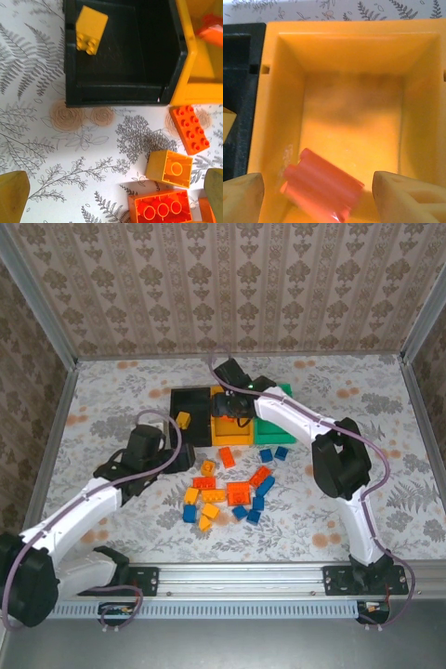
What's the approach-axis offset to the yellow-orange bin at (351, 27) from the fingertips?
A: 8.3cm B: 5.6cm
B: 5.6cm
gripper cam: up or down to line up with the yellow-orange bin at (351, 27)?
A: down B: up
B: up
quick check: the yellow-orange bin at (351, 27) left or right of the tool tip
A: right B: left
A: right
